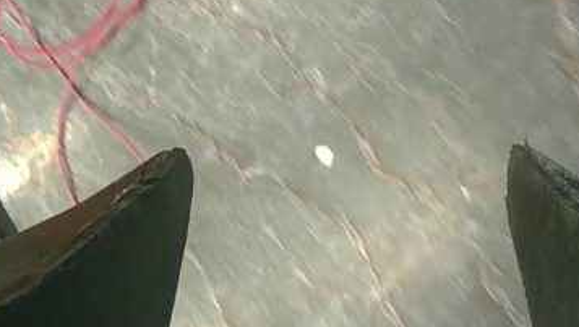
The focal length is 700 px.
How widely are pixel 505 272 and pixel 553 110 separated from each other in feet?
0.205

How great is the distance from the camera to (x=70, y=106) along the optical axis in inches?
12.32

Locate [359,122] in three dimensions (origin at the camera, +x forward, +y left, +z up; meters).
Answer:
(0.262, -0.027, 0.016)

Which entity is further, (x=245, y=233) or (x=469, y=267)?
(x=245, y=233)

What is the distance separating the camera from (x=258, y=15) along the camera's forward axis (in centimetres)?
26.8

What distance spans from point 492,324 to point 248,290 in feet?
0.325

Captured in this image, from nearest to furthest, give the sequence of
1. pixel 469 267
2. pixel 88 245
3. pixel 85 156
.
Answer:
1. pixel 88 245
2. pixel 469 267
3. pixel 85 156

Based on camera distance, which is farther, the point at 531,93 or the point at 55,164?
the point at 55,164

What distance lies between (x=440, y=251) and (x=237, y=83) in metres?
0.101

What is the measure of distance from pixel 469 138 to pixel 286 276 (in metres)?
0.095

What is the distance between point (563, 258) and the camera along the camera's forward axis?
11.1 cm

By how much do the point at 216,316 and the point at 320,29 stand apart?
131 mm

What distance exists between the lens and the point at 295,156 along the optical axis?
0.906ft

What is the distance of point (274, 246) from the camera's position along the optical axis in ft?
0.949

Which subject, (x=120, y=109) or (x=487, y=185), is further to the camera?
(x=120, y=109)

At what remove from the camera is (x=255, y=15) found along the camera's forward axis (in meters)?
0.269

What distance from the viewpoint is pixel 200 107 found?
0.944 feet

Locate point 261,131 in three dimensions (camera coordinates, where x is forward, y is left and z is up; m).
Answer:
(0.279, 0.010, 0.013)

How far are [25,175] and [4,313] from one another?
270mm

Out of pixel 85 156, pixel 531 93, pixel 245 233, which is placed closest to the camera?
pixel 531 93

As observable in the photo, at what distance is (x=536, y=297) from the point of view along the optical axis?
0.424ft

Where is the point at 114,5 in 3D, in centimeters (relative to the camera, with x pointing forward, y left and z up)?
(29.2, 7.2, 6.6)

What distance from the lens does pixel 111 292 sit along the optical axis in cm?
10.7
